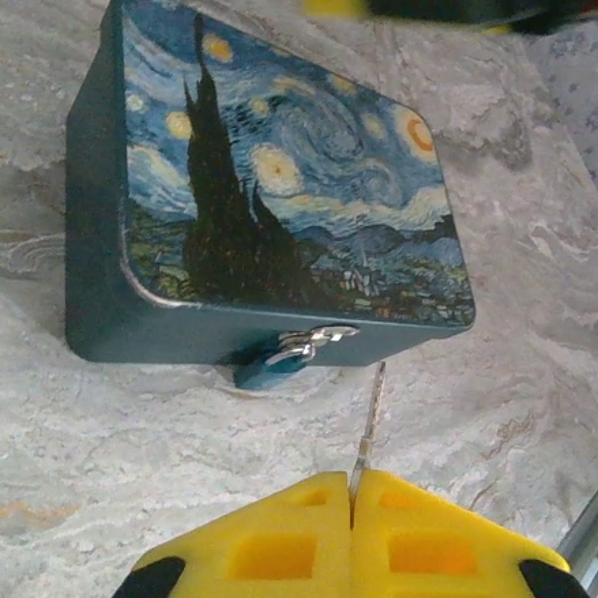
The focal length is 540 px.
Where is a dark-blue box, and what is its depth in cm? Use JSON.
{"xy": [284, 195], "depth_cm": 20.8}
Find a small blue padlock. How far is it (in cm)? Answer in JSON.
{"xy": [270, 365], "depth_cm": 23.4}
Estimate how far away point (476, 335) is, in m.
0.393
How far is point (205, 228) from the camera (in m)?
0.179
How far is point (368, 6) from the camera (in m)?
0.149
